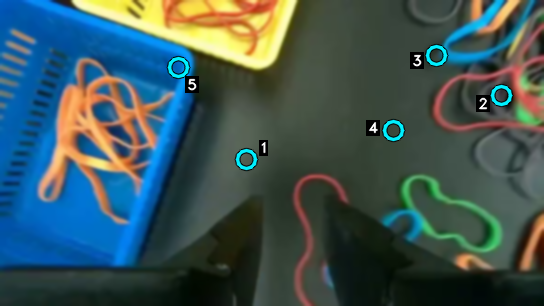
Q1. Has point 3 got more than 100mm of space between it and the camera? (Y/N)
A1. Y

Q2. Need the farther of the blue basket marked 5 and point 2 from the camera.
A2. point 2

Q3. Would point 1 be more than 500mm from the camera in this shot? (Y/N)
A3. N

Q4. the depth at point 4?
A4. 208mm

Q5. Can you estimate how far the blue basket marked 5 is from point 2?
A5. 210mm

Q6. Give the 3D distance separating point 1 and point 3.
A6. 151mm

